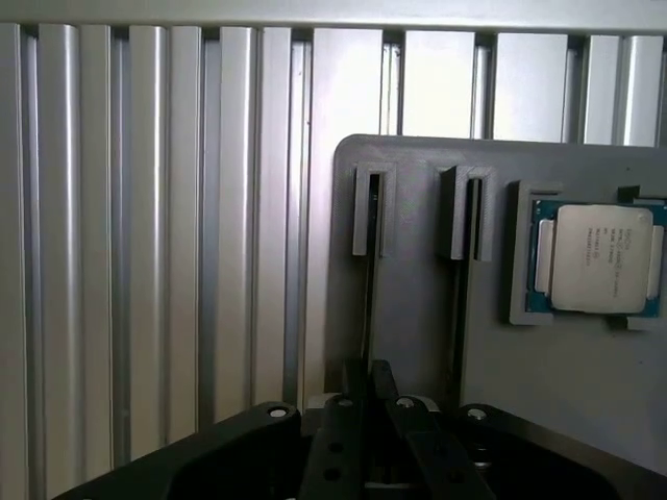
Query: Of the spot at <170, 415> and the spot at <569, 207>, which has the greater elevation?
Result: the spot at <569, 207>
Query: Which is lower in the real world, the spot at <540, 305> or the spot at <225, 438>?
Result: the spot at <540, 305>
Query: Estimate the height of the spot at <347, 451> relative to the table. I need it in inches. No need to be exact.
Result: 4 inches
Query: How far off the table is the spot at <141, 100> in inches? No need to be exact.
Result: 0 inches
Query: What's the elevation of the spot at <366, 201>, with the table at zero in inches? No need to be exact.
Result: 1 inch
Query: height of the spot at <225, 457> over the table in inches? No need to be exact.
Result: 4 inches
